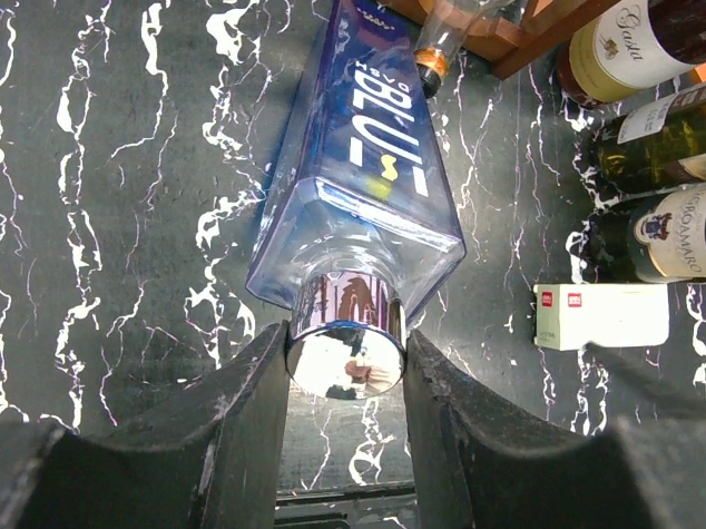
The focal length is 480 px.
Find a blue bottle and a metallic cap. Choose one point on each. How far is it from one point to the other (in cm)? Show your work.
Blue bottle: at (360, 250), depth: about 14.4 cm
Metallic cap: at (346, 359), depth: about 12.7 cm
Difference in the image plane: about 3.0 cm
Depth difference = 14.4 - 12.7 = 1.7 cm
Total distance = sqrt(difference in the image plane^2 + depth difference^2) = sqrt(3.0^2 + 1.7^2) = 3.4 cm
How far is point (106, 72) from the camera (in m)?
0.34
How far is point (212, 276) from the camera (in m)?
0.36
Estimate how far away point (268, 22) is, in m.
0.37
